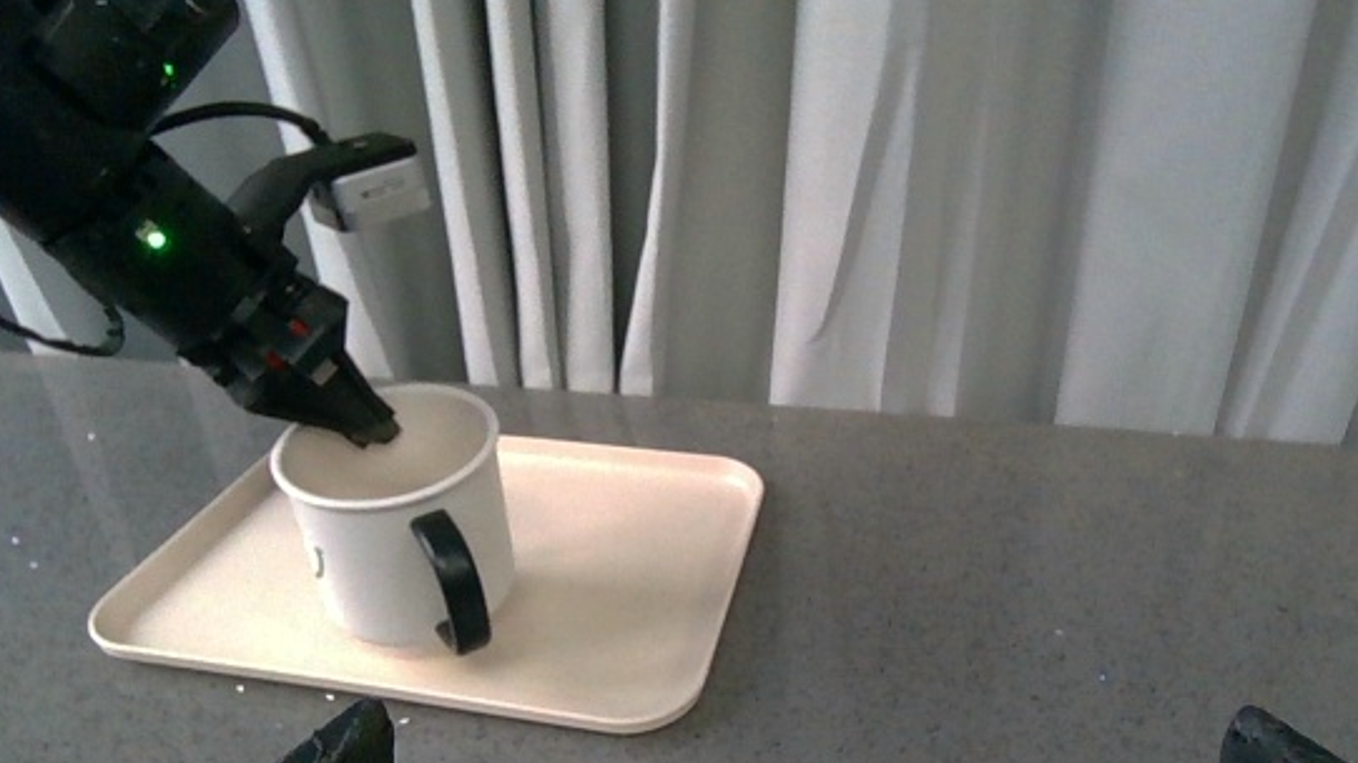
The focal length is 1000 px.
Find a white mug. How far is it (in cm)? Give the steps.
Pixel: (405, 520)
Endpoints: (311, 566), (500, 491)
Size in pixels = √((500 − 311)² + (566 − 491)²) = 203 px
Physical size ≈ 9.1 cm
Distance from the camera = focal length × physical size ÷ size in pixels = 1000 × 9.1 ÷ 203 = 44.8 cm
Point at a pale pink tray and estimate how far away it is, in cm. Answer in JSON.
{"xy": [633, 535], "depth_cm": 55.8}
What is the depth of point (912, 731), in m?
0.429
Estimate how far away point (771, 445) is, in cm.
64.8
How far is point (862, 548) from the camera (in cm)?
54.8
